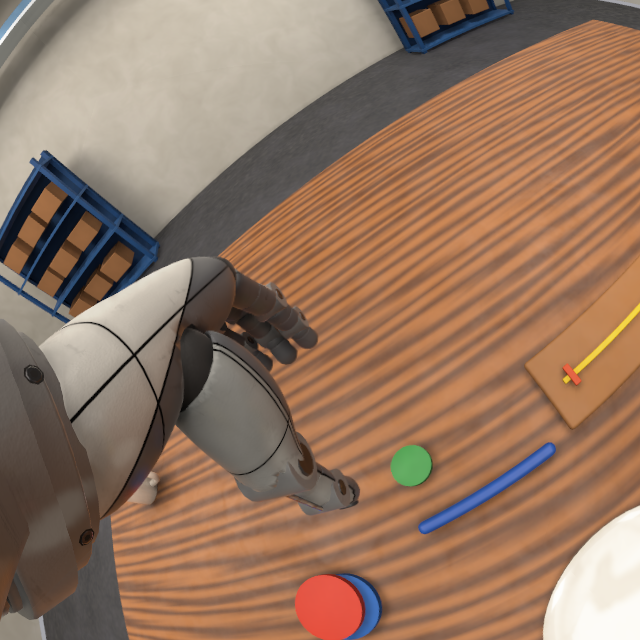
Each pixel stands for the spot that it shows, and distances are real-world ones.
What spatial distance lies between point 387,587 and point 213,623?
0.252 m

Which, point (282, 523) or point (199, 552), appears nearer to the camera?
point (282, 523)

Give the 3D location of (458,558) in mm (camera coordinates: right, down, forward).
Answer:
(120, 207, 216)

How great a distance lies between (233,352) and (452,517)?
0.253 meters

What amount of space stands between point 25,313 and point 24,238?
6.325 feet

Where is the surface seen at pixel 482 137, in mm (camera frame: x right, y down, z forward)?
(271, -305, 446)

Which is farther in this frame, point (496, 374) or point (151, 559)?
point (151, 559)

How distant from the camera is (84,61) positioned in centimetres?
208.7

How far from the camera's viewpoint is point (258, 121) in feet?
11.004

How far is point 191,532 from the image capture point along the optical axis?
1.227 feet

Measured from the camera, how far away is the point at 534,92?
1.413 feet

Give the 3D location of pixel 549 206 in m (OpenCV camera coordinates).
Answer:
(0.287, -0.142, 0.326)

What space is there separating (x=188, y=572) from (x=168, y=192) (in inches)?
161.97

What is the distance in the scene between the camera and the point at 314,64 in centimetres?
304.0

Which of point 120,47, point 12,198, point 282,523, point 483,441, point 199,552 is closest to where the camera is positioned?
point 483,441

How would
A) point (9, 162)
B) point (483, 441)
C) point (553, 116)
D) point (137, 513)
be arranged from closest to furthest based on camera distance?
point (483, 441) → point (553, 116) → point (137, 513) → point (9, 162)

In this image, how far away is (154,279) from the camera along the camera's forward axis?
0.090m

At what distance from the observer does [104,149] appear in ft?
9.444

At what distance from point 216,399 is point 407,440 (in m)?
0.265

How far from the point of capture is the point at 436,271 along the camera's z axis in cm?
37.7

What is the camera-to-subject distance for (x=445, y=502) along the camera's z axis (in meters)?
0.250

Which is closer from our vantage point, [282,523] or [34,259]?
[282,523]

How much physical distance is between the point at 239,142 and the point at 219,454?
4.110 m
